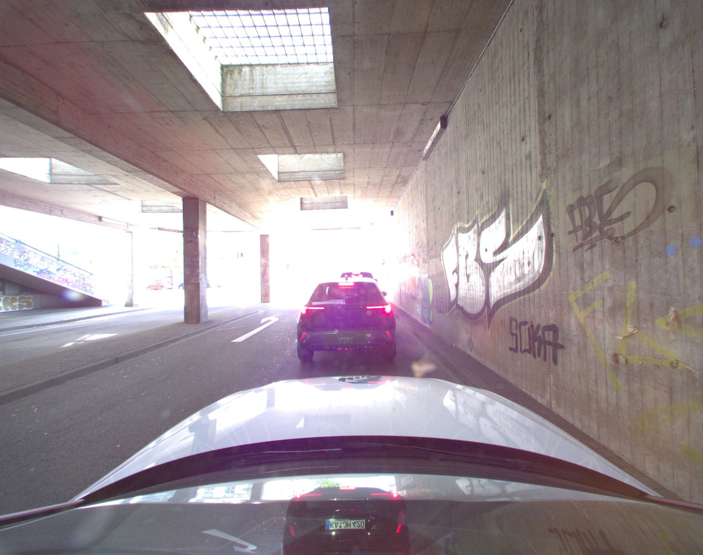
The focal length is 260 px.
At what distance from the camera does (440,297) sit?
6346 millimetres

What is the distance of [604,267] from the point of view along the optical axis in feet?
7.10

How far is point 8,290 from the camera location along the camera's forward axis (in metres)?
12.8

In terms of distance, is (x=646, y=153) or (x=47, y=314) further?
(x=47, y=314)

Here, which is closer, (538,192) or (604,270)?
(604,270)

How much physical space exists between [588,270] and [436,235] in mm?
4372

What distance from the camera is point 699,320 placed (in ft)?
5.15

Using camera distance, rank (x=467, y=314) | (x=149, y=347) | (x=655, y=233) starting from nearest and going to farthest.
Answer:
(x=655, y=233) → (x=467, y=314) → (x=149, y=347)

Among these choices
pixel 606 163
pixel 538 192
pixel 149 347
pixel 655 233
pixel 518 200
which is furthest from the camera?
pixel 149 347

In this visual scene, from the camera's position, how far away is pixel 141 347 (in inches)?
222

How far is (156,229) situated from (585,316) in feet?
67.5

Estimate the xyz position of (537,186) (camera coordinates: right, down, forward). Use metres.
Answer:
(2.01, -0.98, 2.92)

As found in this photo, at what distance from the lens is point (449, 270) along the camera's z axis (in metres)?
5.79

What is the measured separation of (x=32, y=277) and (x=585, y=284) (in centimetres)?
2003

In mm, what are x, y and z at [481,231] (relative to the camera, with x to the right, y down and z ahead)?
(2004, -712, 4232)

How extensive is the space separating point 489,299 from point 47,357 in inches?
312

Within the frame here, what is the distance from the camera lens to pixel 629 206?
196 cm

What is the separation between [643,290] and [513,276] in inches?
59.4

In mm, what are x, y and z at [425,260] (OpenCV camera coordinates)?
(1976, -439, 7542)

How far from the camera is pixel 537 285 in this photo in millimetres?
2950

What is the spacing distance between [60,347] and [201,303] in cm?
321

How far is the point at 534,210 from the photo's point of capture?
2955mm

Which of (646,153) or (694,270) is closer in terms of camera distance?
(694,270)
